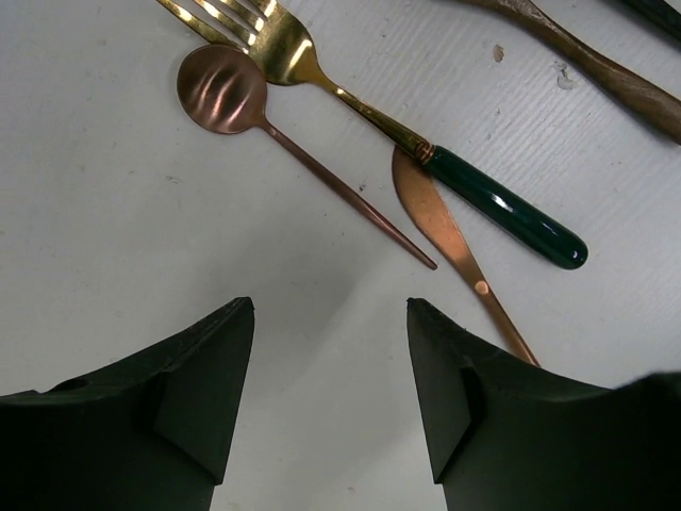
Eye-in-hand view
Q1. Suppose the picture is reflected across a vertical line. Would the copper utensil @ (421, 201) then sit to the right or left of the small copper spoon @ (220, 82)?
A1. left

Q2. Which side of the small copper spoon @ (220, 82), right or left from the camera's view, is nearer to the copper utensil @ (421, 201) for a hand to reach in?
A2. right

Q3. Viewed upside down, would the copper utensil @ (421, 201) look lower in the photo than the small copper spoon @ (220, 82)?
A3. no

